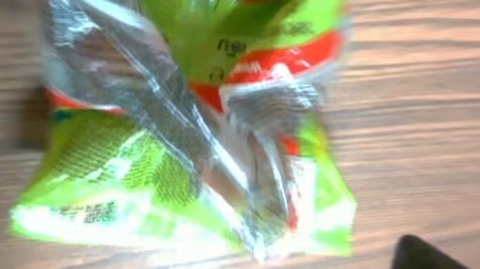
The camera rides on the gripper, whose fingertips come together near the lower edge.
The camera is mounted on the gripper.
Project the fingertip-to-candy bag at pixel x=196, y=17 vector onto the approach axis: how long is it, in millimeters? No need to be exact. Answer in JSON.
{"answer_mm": 68}
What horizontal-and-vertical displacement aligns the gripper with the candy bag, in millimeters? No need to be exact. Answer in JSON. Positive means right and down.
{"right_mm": 5, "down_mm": -31}
